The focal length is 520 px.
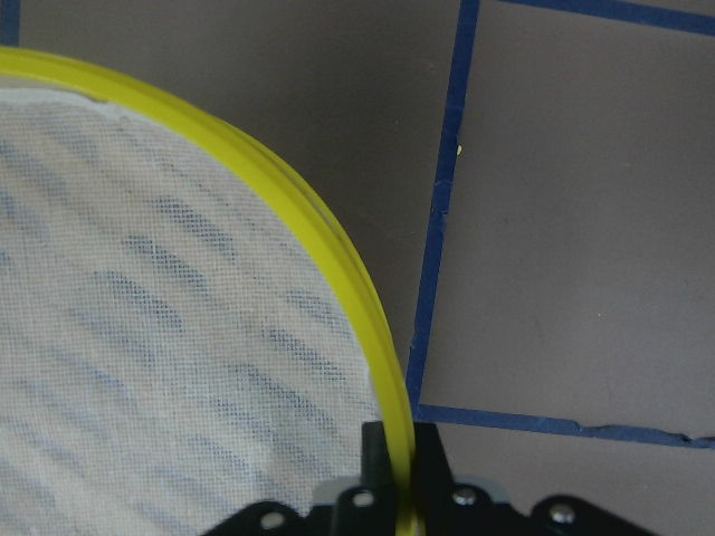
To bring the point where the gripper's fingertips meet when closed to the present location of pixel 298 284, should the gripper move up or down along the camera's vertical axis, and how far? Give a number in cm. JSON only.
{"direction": "up", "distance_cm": 5.3}

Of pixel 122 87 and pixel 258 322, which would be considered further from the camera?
pixel 258 322

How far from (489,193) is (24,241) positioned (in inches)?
8.76

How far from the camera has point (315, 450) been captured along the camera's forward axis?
160 mm

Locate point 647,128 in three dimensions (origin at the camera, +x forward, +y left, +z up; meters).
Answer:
(0.286, -0.159, 0.077)

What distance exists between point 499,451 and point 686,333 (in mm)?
131

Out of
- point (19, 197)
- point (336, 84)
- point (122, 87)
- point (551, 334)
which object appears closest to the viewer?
point (122, 87)

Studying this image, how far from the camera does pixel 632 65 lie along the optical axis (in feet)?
0.92

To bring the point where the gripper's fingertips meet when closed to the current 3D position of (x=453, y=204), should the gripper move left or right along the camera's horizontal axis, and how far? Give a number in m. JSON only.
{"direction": "right", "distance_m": 0.040}

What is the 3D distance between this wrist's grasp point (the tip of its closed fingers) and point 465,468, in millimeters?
180

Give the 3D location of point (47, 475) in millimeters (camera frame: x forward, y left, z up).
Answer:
(167, 101, -67)

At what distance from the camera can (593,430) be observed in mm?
317

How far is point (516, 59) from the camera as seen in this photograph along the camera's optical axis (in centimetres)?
27.8

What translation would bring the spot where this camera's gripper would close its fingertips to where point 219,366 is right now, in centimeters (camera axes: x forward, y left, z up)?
(0.2, 5.5, 2.7)

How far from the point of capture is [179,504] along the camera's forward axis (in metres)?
0.17

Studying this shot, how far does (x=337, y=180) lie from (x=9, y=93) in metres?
0.17

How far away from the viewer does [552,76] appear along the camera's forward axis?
0.28 meters

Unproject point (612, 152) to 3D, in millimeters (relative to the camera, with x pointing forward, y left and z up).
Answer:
(288, -140, 64)

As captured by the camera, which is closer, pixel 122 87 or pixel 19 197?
pixel 122 87

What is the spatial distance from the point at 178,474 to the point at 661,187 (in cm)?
28.4

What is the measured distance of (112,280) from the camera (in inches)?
6.24

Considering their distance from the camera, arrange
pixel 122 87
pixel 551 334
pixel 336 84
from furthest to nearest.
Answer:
pixel 551 334
pixel 336 84
pixel 122 87

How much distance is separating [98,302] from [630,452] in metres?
0.31

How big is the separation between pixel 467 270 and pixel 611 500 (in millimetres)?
176

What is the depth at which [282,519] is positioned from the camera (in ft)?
0.34

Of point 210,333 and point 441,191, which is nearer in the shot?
point 210,333

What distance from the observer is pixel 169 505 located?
0.548ft
